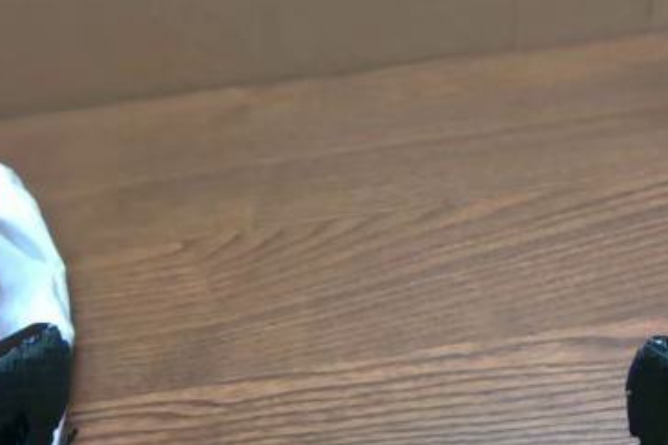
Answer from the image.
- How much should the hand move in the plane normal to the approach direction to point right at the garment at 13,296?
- It's 0.189 m left and 0.146 m down.
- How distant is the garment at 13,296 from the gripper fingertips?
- About 0.303 m straight-line.
